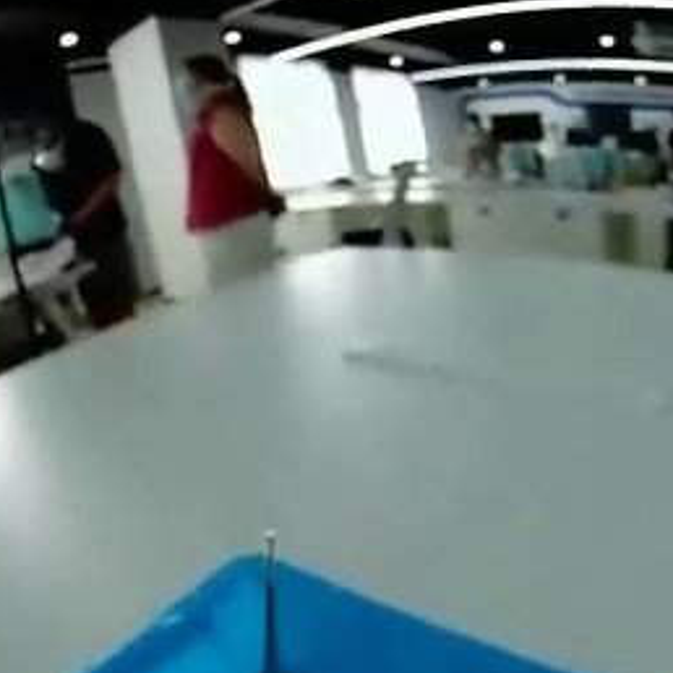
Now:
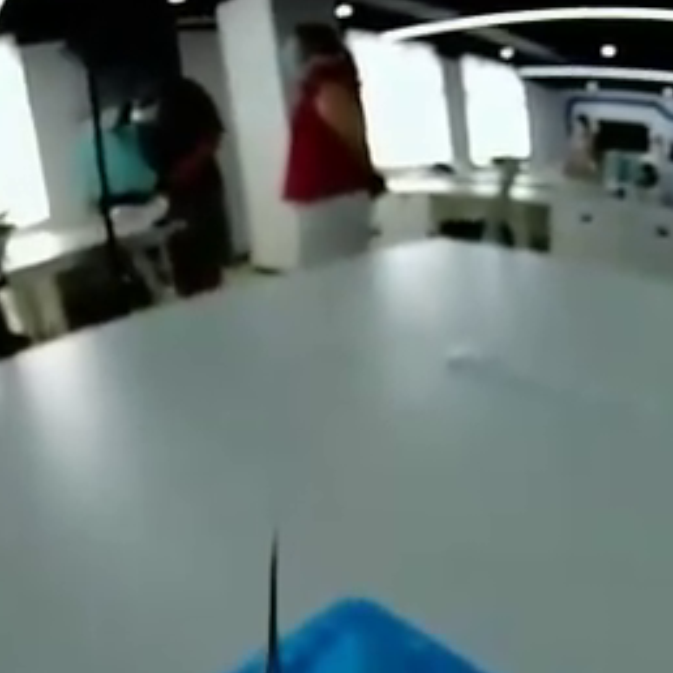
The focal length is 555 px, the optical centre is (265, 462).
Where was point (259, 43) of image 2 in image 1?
[152, 78]
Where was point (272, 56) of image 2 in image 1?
[165, 90]
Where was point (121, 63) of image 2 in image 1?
[18, 112]
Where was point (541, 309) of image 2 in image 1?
[449, 299]
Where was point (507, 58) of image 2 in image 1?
[397, 66]
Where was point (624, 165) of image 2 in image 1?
[521, 155]
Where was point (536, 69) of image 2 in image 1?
[426, 73]
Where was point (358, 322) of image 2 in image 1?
[268, 334]
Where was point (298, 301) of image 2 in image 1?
[208, 321]
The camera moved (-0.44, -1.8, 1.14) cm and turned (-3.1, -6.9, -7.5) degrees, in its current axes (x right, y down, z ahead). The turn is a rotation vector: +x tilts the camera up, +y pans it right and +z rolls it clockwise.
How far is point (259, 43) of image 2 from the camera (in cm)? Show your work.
Same point in image 1: (152, 78)
Lens distortion: too large to triangulate
Depth by eye: about 294.8 cm
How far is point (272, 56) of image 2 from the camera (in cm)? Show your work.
Same point in image 1: (165, 90)
Lens distortion: too large to triangulate
Depth by eye: about 292.3 cm
